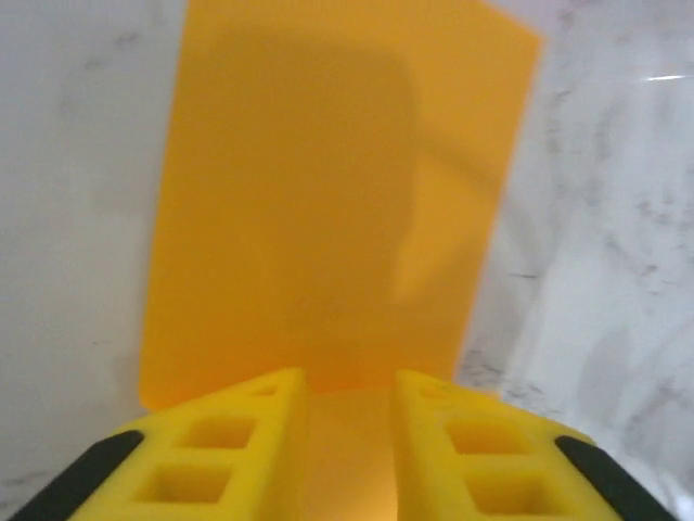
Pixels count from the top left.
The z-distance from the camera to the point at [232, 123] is 8.2 cm.
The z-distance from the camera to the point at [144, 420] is 6.8 cm.
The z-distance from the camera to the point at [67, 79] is 6.6 cm.
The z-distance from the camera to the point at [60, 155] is 6.8 cm.
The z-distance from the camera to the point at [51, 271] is 7.1 cm.
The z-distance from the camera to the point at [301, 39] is 8.6 cm.
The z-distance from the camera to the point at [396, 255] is 11.6 cm.
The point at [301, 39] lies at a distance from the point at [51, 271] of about 6.4 cm.
